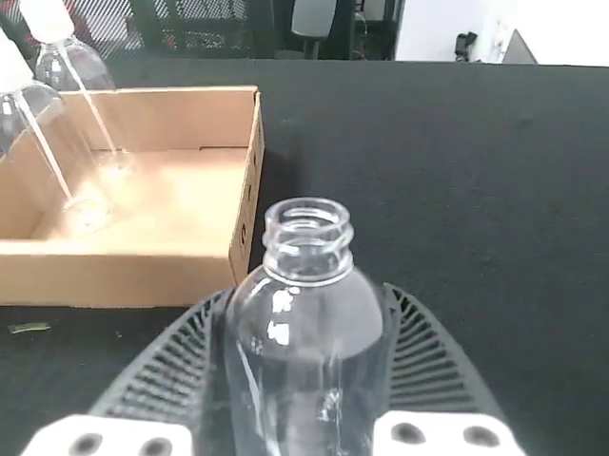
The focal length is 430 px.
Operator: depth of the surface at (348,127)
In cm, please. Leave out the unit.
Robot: 33.1
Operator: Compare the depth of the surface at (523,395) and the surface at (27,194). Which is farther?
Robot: surface at (27,194)
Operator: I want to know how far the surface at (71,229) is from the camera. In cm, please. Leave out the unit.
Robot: 27.9
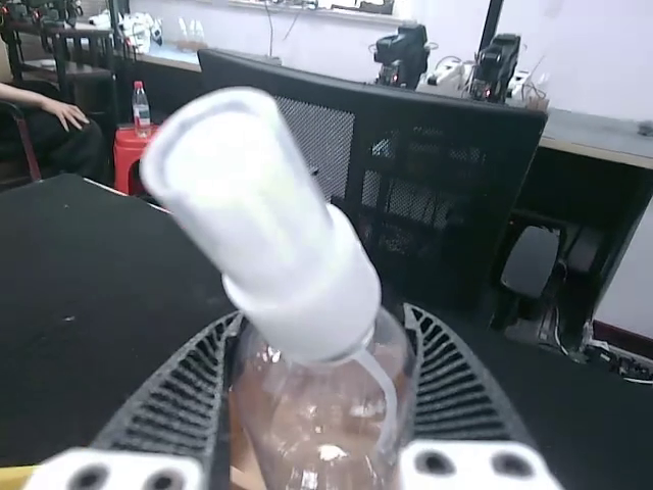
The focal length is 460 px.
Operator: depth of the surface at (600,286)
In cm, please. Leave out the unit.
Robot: 155.7
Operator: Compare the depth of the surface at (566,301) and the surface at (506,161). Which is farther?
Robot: surface at (566,301)
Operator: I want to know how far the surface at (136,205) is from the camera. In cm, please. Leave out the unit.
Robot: 60.9
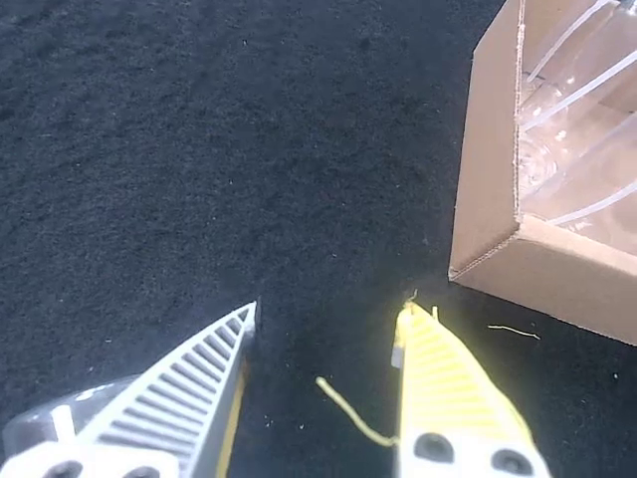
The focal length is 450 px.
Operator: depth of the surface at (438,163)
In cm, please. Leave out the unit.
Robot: 21.6
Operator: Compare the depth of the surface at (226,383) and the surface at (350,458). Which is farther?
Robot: surface at (350,458)
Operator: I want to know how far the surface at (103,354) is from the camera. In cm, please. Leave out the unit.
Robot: 15.3
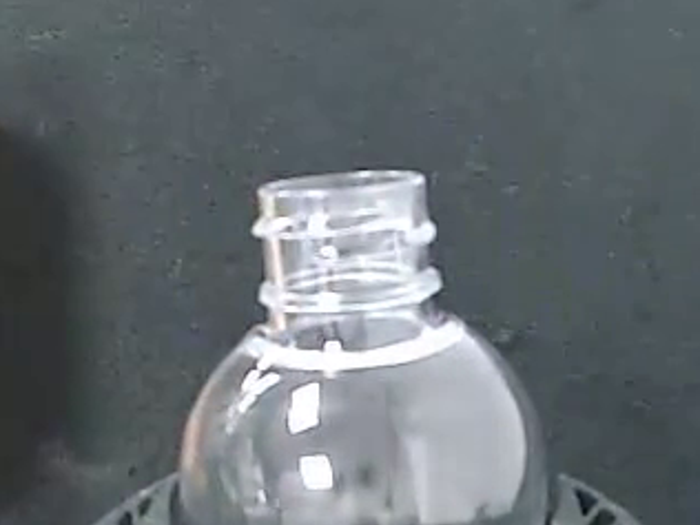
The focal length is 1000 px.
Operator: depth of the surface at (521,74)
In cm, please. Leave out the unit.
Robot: 32.6
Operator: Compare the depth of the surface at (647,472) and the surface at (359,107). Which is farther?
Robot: surface at (359,107)
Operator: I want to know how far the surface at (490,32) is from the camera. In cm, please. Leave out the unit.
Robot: 33.7
